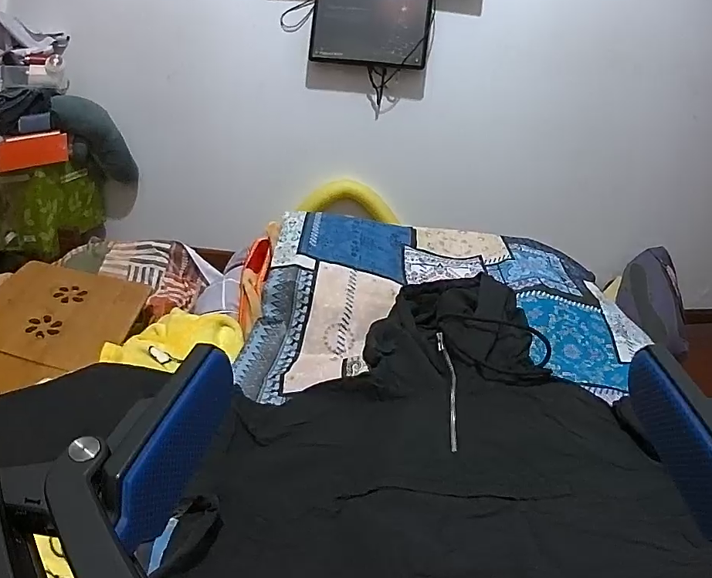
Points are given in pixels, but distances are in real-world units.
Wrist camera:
Going straight from the spot at [233, 4] to the spot at [706, 35] covers 1.811 m.
The Euclidean distance from the spot at [381, 296] to the spot at [532, 174] measures 1.039 m.
The depth of the spot at [532, 174] is 1.571 m.
The distance from the camera to the spot at [233, 4] is 1.398 m.
The spot at [585, 533] sits 0.348 m from the camera.
From the camera's viewpoint, the farther of the spot at [381, 296] and the spot at [706, 35] is the spot at [706, 35].
